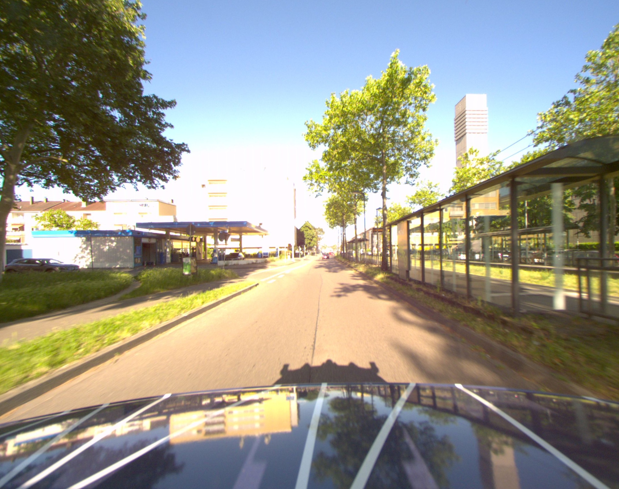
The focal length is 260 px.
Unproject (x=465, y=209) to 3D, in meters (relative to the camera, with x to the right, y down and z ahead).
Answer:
(3.36, -0.74, 5.40)

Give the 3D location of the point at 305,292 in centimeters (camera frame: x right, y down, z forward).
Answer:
(-11, 199, 1064)

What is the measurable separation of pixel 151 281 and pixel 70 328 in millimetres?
6466

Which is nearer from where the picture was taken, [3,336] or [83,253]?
[3,336]

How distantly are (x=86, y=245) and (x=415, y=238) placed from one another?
113 ft

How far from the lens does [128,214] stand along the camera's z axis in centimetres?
6642

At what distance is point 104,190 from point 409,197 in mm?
36102

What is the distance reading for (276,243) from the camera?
62.8 metres

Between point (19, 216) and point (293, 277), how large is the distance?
8654 cm

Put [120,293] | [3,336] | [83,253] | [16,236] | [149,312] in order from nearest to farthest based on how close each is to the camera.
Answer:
1. [3,336]
2. [149,312]
3. [120,293]
4. [83,253]
5. [16,236]

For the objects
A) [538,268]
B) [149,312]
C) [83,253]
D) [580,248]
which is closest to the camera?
[149,312]

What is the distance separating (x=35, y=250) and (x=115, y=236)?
858 centimetres

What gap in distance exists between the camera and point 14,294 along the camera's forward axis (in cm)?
815

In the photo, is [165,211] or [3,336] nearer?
[3,336]

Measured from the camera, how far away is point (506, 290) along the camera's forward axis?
296 inches

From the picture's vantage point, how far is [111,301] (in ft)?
30.9

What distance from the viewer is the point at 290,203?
64053 millimetres

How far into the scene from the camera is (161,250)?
3488 cm

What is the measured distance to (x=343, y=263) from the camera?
32.8 m

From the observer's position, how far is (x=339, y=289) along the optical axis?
11.4 m

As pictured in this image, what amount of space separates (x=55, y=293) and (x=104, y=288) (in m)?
1.73

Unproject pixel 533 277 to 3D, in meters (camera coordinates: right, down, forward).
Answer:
(11.70, 1.73, 12.81)

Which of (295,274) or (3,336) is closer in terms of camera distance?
(3,336)
